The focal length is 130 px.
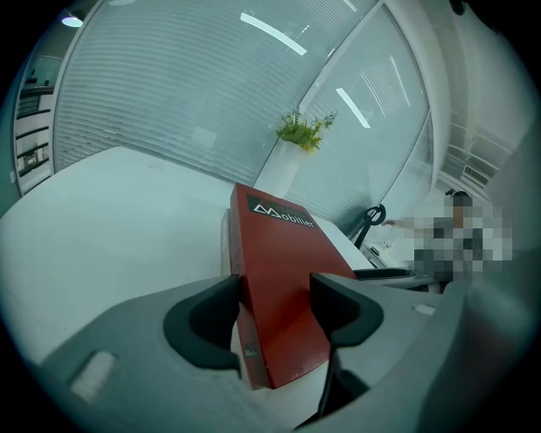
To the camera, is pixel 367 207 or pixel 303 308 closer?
pixel 303 308

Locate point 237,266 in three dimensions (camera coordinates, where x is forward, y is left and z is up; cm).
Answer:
(10.3, 2.9, -4.5)

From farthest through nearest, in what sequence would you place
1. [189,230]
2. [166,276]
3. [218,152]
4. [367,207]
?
1. [367,207]
2. [218,152]
3. [189,230]
4. [166,276]

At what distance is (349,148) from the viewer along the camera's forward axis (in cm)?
57.1

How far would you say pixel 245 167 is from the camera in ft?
1.571

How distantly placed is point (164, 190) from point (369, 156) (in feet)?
3.239

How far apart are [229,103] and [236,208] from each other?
0.421m

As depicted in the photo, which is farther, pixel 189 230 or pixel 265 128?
pixel 265 128

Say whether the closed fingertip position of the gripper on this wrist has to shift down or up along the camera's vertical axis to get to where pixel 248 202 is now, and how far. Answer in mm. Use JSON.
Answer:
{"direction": "up", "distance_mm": 67}

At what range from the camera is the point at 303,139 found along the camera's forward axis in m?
0.318

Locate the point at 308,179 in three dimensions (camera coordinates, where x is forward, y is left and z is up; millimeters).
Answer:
(615, -188, 174)

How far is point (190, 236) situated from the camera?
201mm

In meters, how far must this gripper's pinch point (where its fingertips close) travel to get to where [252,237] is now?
0.041

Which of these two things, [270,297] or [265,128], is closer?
[270,297]

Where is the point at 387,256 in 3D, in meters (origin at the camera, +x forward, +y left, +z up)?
(1.262, -1.495, -0.547)

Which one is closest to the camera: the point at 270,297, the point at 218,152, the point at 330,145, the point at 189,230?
the point at 270,297

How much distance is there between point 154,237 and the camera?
0.156 metres

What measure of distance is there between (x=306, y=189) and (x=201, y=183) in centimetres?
49.1

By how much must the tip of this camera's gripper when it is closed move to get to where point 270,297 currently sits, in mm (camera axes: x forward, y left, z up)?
(-30, 9, -5)

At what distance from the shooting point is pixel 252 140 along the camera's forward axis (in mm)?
429

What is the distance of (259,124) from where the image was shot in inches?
15.82

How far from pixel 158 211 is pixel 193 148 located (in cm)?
29.5

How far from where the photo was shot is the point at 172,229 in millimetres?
187

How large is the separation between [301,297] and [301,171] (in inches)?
22.35

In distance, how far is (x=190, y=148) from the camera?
37.1 centimetres

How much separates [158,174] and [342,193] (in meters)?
0.894

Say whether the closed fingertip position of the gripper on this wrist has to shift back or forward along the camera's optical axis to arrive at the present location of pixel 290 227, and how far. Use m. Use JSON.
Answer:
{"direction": "forward", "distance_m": 0.037}
